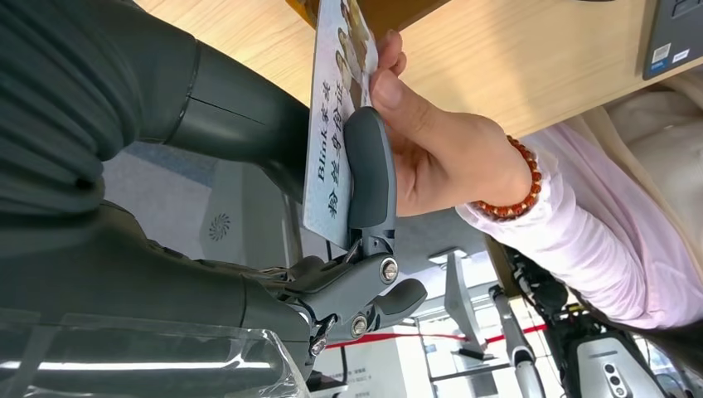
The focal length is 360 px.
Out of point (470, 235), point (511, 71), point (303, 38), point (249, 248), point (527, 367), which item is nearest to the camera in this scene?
point (303, 38)

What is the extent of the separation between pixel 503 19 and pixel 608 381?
150.4 cm

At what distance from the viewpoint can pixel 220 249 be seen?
1107 mm

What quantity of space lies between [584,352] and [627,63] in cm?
133.8

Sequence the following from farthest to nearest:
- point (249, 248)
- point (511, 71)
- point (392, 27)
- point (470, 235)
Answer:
point (470, 235) → point (249, 248) → point (511, 71) → point (392, 27)

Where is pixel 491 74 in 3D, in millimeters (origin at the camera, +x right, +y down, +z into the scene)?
(164, -151, 416)

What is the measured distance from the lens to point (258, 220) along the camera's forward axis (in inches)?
45.65

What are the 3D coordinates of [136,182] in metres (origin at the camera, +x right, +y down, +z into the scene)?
(-1.031, -0.101, 1.704)

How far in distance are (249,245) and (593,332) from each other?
1.409m

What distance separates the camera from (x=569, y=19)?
1.209ft

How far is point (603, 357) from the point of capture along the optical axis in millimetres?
1344

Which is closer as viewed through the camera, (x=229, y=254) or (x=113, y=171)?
(x=229, y=254)

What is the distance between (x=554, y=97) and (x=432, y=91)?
183 mm

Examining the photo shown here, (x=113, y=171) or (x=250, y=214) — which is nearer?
(x=250, y=214)

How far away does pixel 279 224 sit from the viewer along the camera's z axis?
123.2 centimetres

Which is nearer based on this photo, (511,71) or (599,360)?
(511,71)

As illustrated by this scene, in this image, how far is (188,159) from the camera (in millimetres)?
1607

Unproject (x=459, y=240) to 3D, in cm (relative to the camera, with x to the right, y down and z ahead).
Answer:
(100.2, 34.9, 329.6)

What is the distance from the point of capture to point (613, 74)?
17.82 inches

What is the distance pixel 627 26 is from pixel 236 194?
1039 millimetres

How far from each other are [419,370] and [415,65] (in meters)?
5.310

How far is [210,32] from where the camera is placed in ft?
1.002

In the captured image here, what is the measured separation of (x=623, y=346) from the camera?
1.343m
